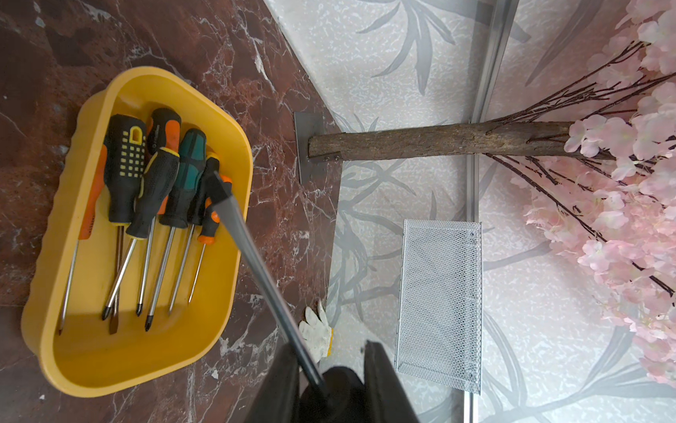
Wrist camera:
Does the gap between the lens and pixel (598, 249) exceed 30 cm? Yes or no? yes
